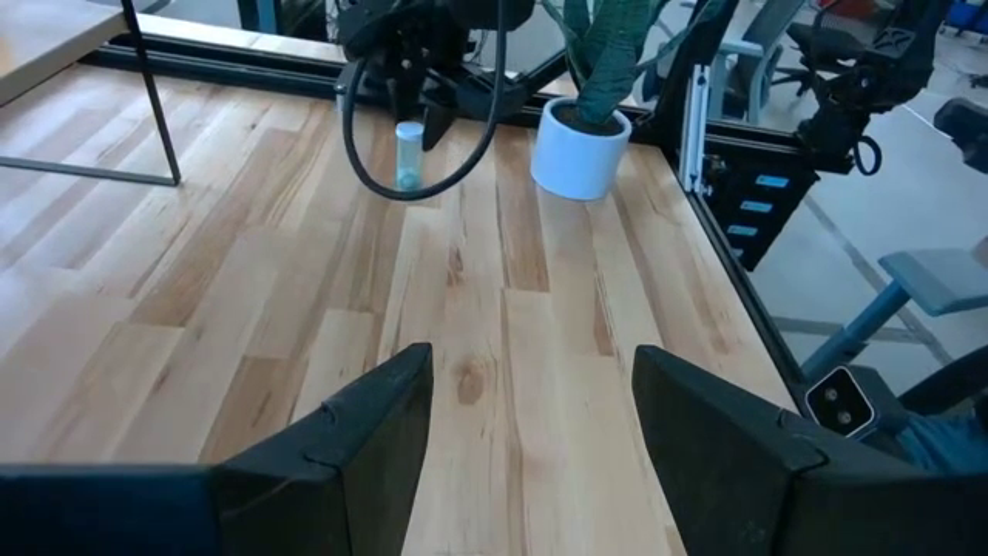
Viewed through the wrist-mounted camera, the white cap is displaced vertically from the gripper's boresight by 29 millimeters up.
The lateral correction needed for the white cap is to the left.
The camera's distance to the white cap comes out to 467 millimeters.
